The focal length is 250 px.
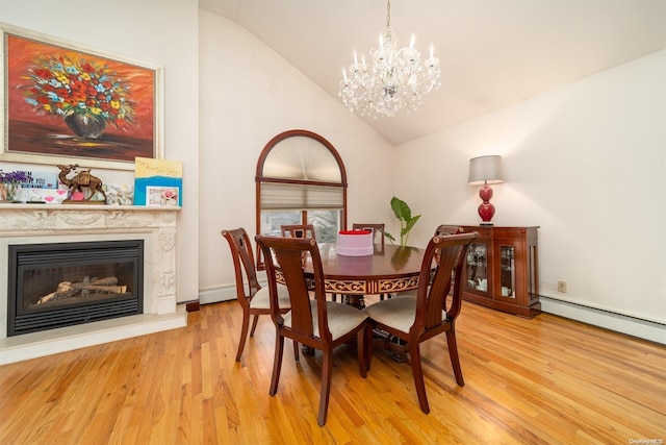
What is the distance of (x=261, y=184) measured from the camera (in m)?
3.44

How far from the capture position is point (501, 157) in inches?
117

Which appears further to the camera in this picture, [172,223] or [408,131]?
[408,131]

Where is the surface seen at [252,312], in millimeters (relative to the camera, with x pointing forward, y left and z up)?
(1801, 585, -649)

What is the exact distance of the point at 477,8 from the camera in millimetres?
2189

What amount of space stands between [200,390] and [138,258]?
1.59 metres

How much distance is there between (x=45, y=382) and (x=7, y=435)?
486mm

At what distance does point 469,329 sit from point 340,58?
11.4 ft

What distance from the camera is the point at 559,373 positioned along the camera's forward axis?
1.64 m

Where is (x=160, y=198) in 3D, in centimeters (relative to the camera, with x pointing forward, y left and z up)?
(254, 176, 24)

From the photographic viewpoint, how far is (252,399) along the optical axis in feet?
4.68

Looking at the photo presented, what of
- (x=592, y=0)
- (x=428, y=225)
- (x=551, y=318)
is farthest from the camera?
(x=428, y=225)

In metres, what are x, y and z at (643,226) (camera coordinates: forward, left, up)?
(2.12, -2.65, -0.04)

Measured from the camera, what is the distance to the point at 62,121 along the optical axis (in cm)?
223

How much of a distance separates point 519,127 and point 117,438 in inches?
166

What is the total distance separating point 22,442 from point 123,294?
1.41 m

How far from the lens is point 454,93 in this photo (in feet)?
10.2

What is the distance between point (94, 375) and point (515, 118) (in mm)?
4553

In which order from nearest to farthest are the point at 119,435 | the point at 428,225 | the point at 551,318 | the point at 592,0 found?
the point at 119,435, the point at 592,0, the point at 551,318, the point at 428,225

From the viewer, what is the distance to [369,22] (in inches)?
105

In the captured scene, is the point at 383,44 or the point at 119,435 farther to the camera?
the point at 383,44

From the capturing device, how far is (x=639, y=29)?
1.95m

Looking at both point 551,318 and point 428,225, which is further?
point 428,225
